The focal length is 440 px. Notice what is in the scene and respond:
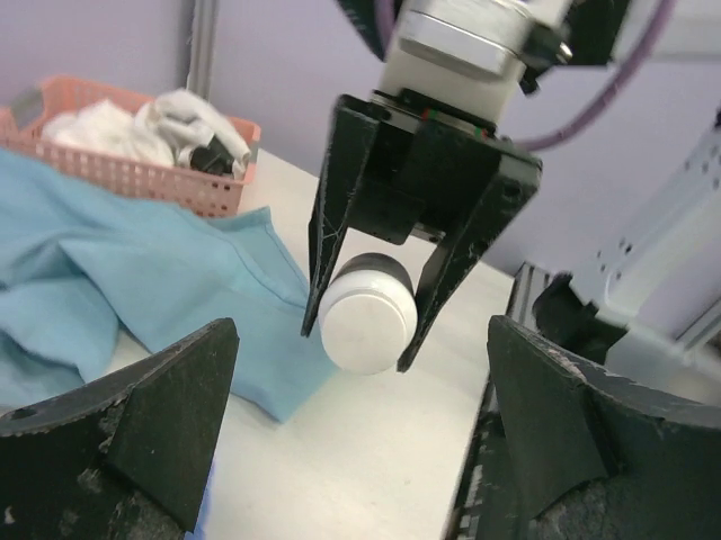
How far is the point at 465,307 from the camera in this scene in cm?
64.0

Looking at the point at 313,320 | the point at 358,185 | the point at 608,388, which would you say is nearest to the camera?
the point at 608,388

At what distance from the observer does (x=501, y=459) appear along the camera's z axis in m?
0.445

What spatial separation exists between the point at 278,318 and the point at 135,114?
43.1cm

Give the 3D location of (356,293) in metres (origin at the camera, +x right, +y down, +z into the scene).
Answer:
(-0.005, 0.011, 0.196)

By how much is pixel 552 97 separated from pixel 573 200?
0.562 ft

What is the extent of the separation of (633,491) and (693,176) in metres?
0.412

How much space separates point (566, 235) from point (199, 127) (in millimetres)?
600

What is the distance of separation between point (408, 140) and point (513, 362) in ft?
0.449

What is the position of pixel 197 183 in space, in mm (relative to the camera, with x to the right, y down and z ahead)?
(-211, -106, 545)

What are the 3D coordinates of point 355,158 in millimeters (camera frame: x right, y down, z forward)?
(-5, -51, 203)

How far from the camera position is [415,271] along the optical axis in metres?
0.670

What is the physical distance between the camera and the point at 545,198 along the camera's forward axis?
735 millimetres

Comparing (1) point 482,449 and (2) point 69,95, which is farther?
(2) point 69,95

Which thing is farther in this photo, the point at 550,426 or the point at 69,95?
the point at 69,95

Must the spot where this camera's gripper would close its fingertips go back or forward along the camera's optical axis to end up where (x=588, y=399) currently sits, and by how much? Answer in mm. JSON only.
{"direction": "back", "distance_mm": 68}

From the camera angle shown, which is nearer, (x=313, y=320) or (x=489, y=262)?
(x=313, y=320)

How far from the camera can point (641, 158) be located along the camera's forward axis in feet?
2.150

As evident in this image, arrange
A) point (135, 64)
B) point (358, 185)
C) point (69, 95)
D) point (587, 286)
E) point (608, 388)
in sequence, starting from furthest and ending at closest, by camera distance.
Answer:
point (135, 64)
point (69, 95)
point (587, 286)
point (358, 185)
point (608, 388)

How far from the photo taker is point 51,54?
0.636 m

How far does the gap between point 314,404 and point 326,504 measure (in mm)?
96

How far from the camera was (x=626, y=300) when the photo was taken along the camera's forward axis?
422mm

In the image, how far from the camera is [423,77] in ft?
0.642

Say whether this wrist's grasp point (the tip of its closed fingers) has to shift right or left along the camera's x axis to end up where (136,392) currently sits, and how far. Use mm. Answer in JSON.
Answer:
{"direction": "left", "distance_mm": 43}

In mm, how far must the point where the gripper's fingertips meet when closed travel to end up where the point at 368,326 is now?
47

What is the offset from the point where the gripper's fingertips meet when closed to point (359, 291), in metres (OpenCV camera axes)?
(-0.001, -0.009, 0.046)

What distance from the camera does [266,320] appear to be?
0.450 meters
